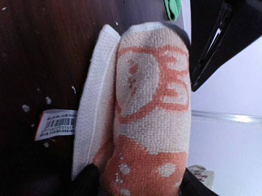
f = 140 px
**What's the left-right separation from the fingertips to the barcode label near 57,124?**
Left: 4.2 centimetres

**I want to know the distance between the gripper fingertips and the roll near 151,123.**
4.8 centimetres

